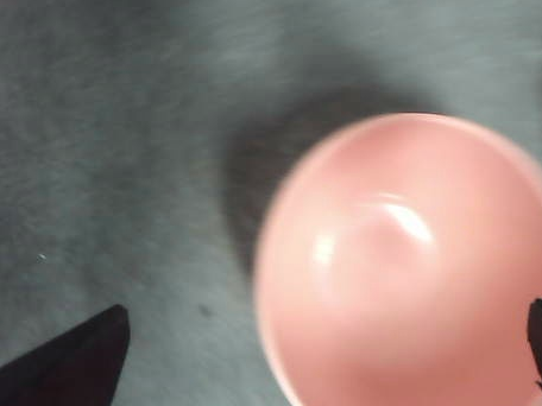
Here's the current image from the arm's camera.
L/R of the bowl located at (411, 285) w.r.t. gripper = Right
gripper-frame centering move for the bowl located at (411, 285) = 0.035m right, 0.053m down
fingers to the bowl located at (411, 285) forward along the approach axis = 0.104m
